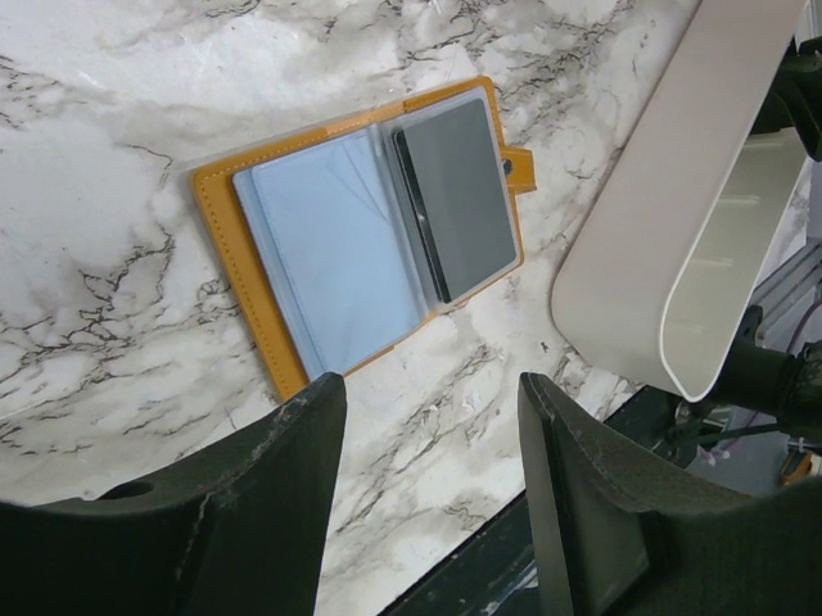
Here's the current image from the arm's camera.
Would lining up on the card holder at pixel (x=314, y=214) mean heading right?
No
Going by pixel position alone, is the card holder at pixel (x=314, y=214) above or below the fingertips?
Above
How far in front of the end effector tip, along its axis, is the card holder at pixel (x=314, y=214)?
Approx. 9.0 centimetres
